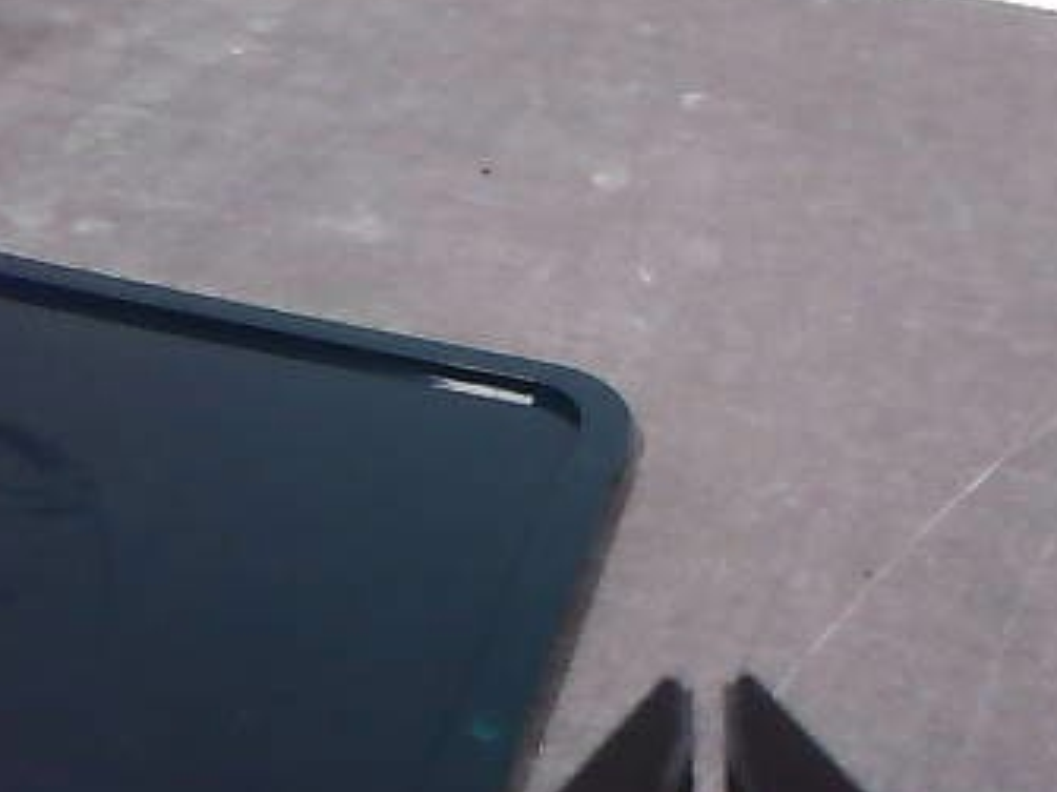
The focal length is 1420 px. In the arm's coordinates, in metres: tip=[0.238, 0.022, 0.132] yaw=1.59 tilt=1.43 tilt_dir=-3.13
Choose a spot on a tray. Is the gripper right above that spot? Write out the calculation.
Tray: pixel (80, 569)
Spot straight below the gripper: below the image
Error right in the image ≈ -0.116 m
Error up in the image ≈ 0.139 m
Image right, in the arm's axes = (cos(yaw), sin(yaw)) = (cos(1.59), sin(1.59)) = (-0.019, 1.000)
Image up, in the arm's axes = (-sin(yaw), cos(yaw)) = (-1.000, -0.019)
Move = error right × image right + error up × image up = -0.116 × (-0.019, 1.000) + 0.139 × (-1.000, -0.019) = (-0.137, -0.119) m
New position = tip + move = (0.238, 0.022) + (-0.137, -0.119) = (0.101, -0.097) m
Length of the move = √((-0.137)² + (-0.119)²) = 0.181 m
Lined up (within 0.02 m)? 0.181 ≥ 0.02, so no
